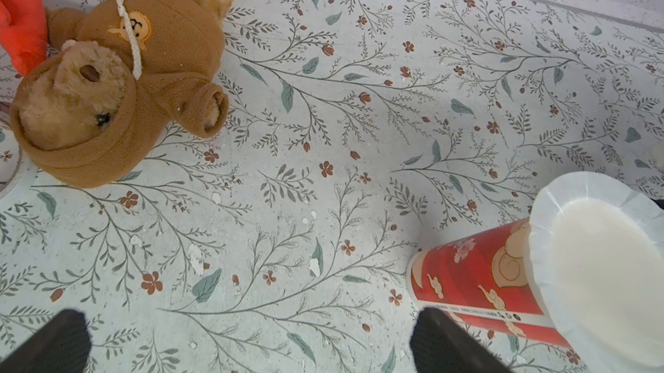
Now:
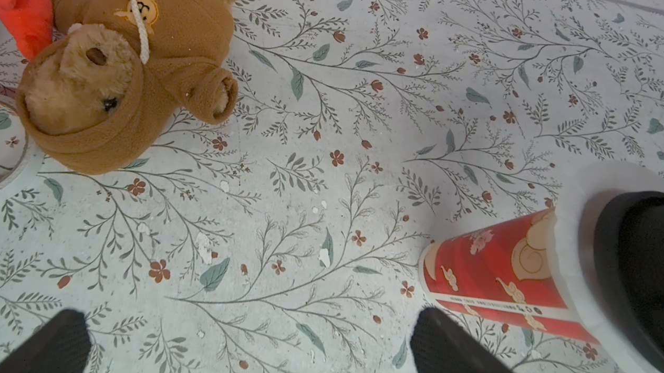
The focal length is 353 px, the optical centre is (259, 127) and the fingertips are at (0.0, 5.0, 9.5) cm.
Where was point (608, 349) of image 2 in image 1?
[580, 353]
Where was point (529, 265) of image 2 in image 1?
[508, 272]
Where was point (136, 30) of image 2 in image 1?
[129, 47]
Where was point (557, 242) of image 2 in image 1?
[532, 251]
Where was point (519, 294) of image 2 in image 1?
[500, 301]
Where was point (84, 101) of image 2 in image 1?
[77, 117]
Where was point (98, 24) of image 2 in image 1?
[92, 42]
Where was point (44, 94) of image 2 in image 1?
[38, 110]
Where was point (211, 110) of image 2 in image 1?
[203, 124]
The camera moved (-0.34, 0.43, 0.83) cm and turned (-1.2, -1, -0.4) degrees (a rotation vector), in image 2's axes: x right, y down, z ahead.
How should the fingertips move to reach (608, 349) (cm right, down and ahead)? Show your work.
Same point in image 1: (580, 353)
Lens distortion: small
Without the rotation = (580, 353) rotated by (1.2, 1, 0.4) degrees = (585, 348)
Parallax in x = 585 − 608 = -23 px
Pixels from centre = 585 − 259 = 326 px
Depth = (focal length × move right − pixels from centre × move ahead) / parallax = (353 × (-0.34) − 326 × 0.83) / (-23) = (-120.02 − 270.58) / (-23) = -390.6 / (-23) = 17.0 cm
Right of the camera ≈ 16.9 cm
Down from the camera ≈ 10.1 cm
Offset = (right, down, depth) − fingertips = (16.9, 10.1, 17.0) − (0.0, 5.0, 9.5) = (16.9, 5.1, 7.5) cm
Between the fingers? no
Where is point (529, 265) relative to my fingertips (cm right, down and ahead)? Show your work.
Same point in image 1: (508, 272)
Lens distortion: small
Without the rotation = (508, 272) rotated by (1.2, 1, 0.4) degrees = (514, 267)
Parallax in x = 514 − 529 = -15 px
Pixels from centre = 514 − 259 = 255 px
Depth = (focal length × move right − pixels from centre × move ahead) / parallax = (353 × (-0.34) − 255 × 0.83) / (-15) = (-120.02 − 211.65) / (-15) = -331.67 / (-15) = 22.1 cm
Right of the camera ≈ 17.0 cm
Down from the camera ≈ 8.1 cm
Offset = (right, down, depth) − fingertips = (17.0, 8.1, 22.1) − (0.0, 5.0, 9.5) = (17.0, 3.1, 12.6) cm
Between the fingers? no
